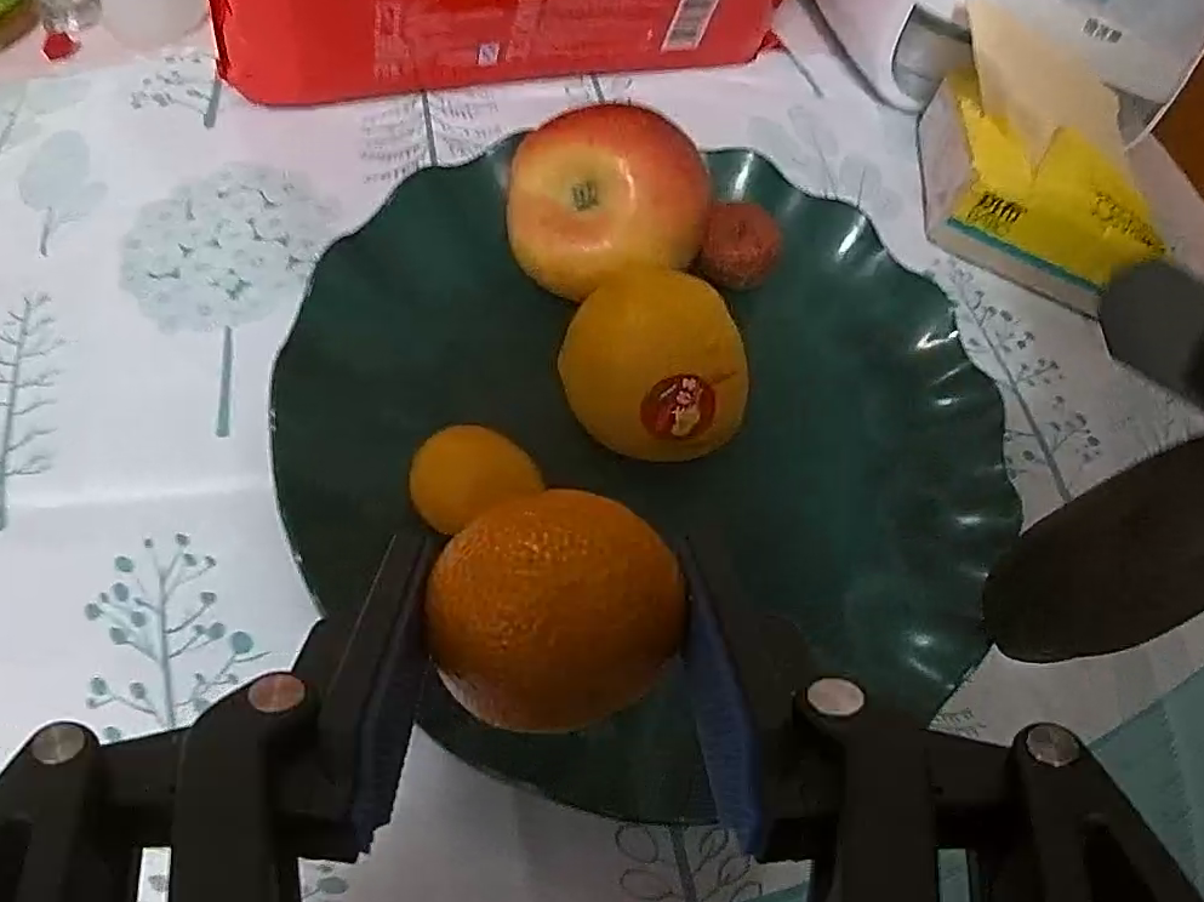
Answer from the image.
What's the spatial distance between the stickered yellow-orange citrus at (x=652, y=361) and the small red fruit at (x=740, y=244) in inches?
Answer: 3.4 in.
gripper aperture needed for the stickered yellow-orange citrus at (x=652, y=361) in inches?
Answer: 2.1 in.
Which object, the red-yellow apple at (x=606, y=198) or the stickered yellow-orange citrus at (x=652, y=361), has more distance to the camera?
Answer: The red-yellow apple.
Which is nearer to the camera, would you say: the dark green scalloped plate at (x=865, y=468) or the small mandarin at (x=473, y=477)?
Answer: The small mandarin.
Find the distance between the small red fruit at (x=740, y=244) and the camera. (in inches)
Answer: 10.1 in.
